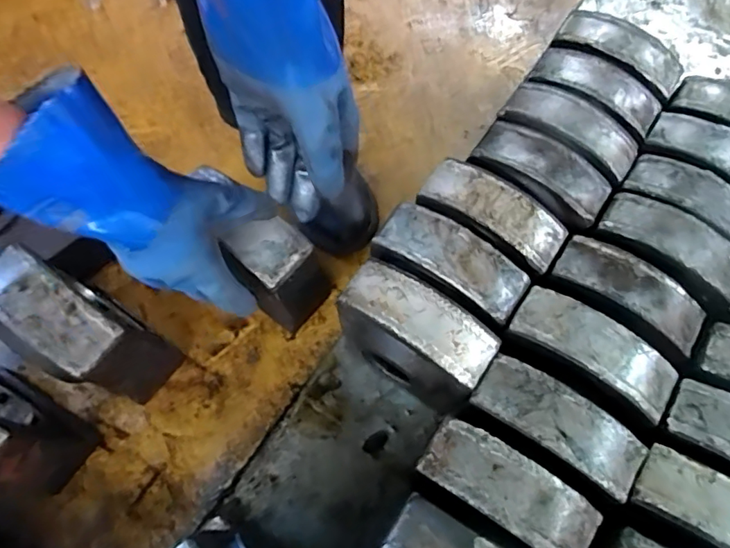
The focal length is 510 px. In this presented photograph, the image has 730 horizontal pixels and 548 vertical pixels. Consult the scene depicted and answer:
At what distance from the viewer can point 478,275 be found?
1.652ft

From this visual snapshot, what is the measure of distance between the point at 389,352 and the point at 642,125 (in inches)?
16.82

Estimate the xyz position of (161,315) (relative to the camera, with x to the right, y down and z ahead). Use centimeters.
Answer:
(-26.3, 5.5, 69.1)

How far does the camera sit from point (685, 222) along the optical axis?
20.94 inches

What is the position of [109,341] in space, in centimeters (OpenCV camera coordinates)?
(-23.9, 6.4, 50.4)

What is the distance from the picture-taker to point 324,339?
669 millimetres

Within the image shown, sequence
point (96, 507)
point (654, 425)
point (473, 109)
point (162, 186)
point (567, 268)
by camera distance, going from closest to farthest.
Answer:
point (162, 186), point (654, 425), point (567, 268), point (96, 507), point (473, 109)

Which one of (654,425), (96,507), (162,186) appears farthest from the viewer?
(96,507)

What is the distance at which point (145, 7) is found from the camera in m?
0.893

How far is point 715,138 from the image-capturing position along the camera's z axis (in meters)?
0.574

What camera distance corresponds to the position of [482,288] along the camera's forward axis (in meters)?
0.501

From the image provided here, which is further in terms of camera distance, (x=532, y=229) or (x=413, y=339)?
(x=532, y=229)

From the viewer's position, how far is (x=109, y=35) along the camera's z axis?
2.855 feet

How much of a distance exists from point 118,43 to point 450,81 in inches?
21.32

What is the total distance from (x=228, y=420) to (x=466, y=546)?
0.334 m

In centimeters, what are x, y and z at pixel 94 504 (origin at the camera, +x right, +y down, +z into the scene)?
(-30.7, 26.4, 61.0)

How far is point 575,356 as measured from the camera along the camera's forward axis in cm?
46.5

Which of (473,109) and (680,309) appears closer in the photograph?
(680,309)

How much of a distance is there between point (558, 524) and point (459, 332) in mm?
183

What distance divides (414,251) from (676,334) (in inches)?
10.80

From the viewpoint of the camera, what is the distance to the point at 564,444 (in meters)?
0.438

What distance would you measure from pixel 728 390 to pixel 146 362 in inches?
23.54

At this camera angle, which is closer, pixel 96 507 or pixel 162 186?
pixel 162 186
